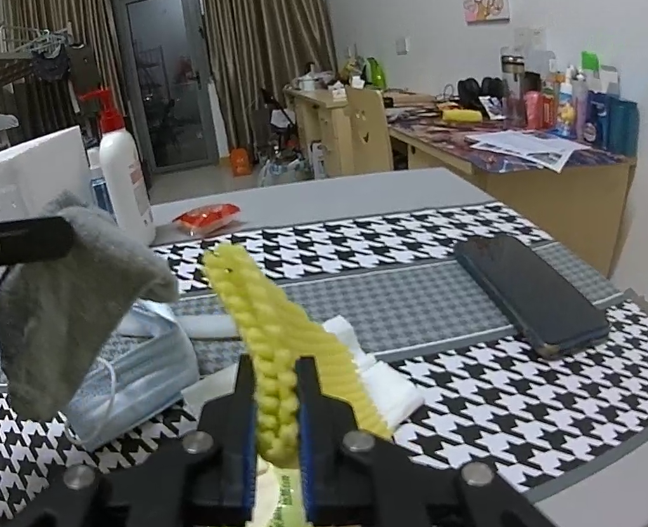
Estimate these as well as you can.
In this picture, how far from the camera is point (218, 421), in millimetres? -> The camera is 84 millimetres from point (218, 421).
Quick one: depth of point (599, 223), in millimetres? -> It's roughly 831 millimetres from the lens.
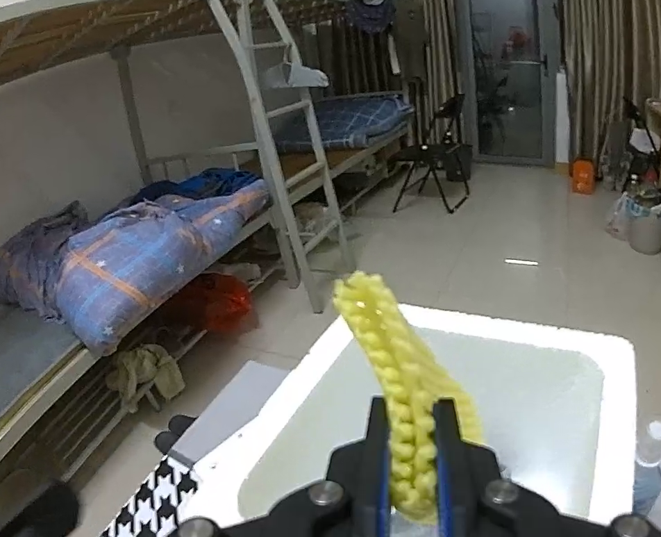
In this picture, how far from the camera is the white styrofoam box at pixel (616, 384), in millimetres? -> The camera is 165 millimetres from the white styrofoam box at pixel (616, 384).
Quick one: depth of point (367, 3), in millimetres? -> It's roughly 2348 millimetres from the lens.
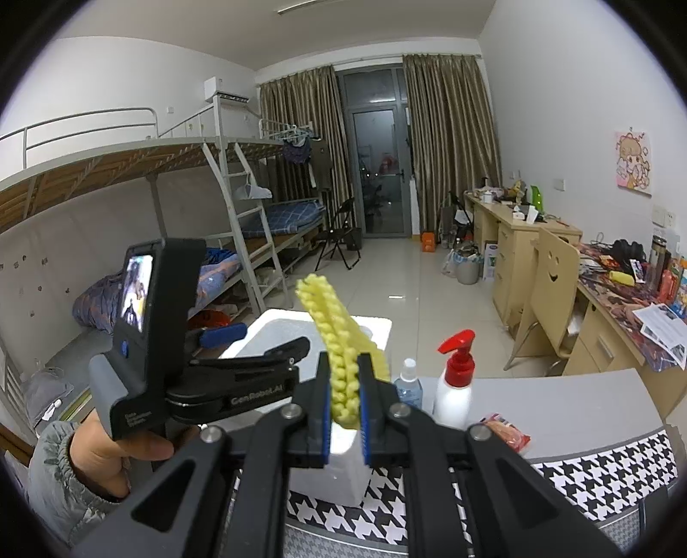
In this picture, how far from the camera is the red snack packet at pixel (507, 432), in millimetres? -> The camera is 264 millimetres from the red snack packet at pixel (507, 432).
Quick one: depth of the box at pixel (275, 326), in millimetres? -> It's roughly 338 millimetres from the lens.
